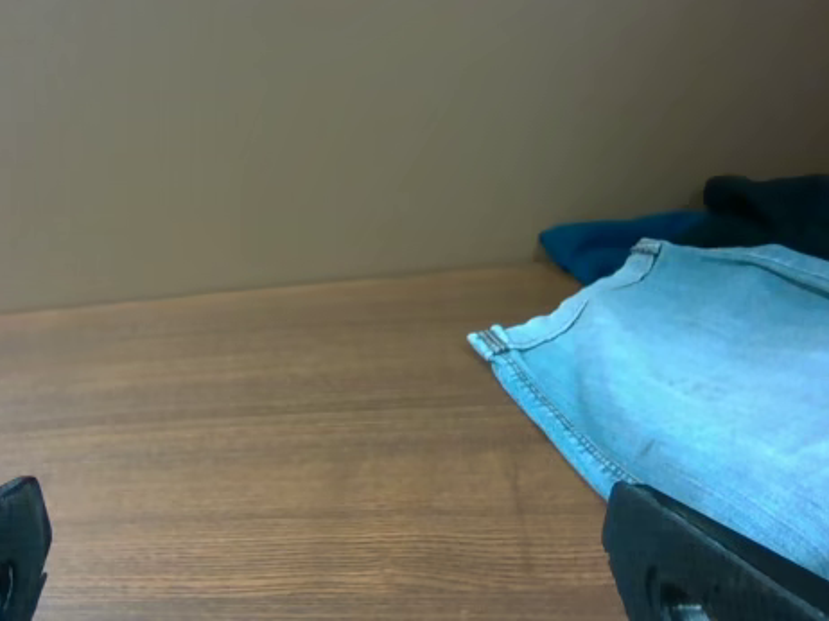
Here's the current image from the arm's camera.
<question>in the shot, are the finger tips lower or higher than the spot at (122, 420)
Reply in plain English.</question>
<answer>In the shot, the finger tips appear lower than the spot at (122, 420).</answer>
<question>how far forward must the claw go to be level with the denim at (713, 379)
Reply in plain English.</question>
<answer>Roughly 22.6 centimetres ahead of the tips.</answer>
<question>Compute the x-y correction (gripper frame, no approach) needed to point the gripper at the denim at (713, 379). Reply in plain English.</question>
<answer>Move 22.4 centimetres right and 11.9 centimetres down.</answer>
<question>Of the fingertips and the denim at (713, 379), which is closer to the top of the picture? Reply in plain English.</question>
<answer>The denim at (713, 379) is nearer the top of the picture than the fingertips.</answer>
